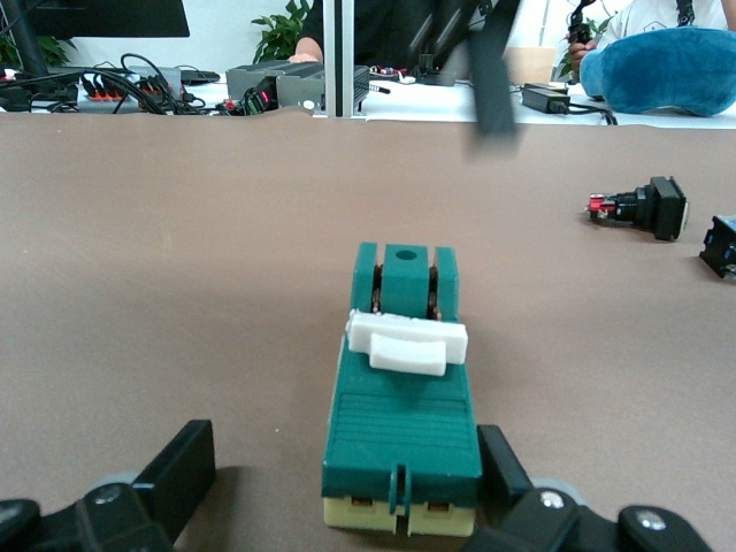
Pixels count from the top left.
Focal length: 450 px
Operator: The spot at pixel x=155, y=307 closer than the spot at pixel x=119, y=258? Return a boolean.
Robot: true
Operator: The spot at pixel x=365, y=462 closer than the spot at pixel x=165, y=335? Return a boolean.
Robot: true
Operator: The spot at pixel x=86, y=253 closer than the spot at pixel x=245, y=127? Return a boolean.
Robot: true
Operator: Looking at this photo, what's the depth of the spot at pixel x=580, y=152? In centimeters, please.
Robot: 53.0 centimetres
